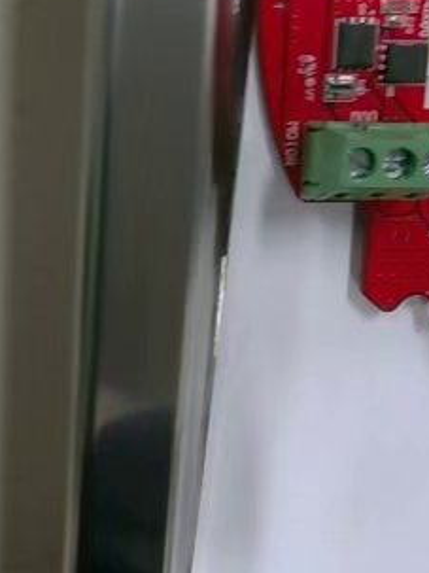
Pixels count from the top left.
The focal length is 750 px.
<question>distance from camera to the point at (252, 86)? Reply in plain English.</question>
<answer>From the viewpoint of this photo, the point at (252, 86) is 10.6 cm away.</answer>
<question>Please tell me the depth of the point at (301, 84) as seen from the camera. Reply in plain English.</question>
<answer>The point at (301, 84) lies at roughly 10.5 cm from the camera.</answer>
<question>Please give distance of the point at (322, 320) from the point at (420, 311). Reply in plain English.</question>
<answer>A string stretched from the point at (322, 320) to the point at (420, 311) would measure 1.8 cm.</answer>
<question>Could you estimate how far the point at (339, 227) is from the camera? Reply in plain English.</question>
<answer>From where the picture was taken, the point at (339, 227) is about 11.6 cm away.</answer>
